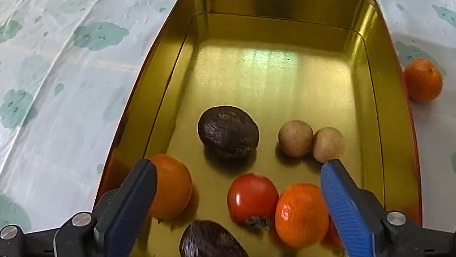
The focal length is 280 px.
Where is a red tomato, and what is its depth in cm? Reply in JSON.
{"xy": [252, 193], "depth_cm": 14.8}
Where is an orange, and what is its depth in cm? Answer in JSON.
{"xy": [301, 212], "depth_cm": 13.4}
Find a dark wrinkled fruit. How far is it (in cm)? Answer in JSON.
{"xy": [212, 254], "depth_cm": 11.9}
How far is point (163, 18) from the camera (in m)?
0.278
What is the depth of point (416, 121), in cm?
20.3
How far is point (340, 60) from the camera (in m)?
0.242
